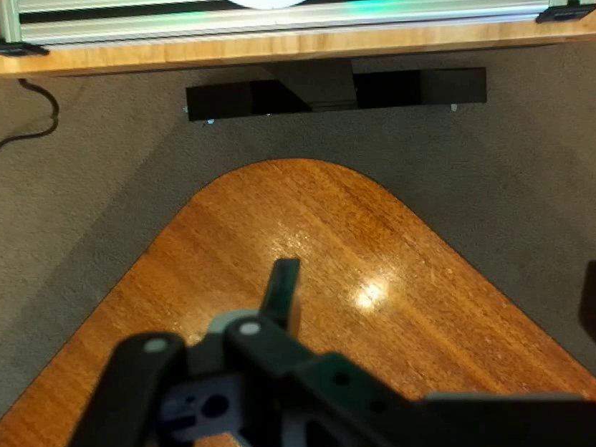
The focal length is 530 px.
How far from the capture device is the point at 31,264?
1.455m

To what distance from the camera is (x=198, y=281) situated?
498 millimetres

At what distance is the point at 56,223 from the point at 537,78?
1278 millimetres

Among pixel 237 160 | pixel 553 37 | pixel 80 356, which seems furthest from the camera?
pixel 237 160

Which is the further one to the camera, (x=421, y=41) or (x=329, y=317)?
(x=329, y=317)

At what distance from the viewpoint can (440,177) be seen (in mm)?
1303

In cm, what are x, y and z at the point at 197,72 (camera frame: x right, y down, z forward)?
(-24.8, -37.5, 133.2)

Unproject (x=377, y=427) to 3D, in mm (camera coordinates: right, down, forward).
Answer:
(12, 31, 79)

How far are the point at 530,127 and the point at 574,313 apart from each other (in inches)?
19.29

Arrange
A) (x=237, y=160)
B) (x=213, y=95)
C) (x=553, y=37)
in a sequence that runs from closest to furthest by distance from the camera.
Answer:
(x=553, y=37), (x=213, y=95), (x=237, y=160)

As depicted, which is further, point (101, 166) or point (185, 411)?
point (101, 166)

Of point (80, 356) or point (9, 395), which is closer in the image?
point (80, 356)

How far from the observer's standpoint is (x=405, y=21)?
0.436m

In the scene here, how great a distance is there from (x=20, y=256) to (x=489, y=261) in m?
1.230

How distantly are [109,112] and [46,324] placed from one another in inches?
23.44

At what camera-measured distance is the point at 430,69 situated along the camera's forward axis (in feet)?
4.099

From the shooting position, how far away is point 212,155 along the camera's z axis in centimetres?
135.9

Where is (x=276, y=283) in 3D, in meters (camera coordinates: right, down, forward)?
(-0.005, 0.016, 0.139)

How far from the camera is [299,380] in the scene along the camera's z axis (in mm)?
91

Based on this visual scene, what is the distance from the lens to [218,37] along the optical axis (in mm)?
473

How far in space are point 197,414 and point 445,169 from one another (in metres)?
1.261

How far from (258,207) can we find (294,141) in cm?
87.1

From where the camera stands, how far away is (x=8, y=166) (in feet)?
4.701
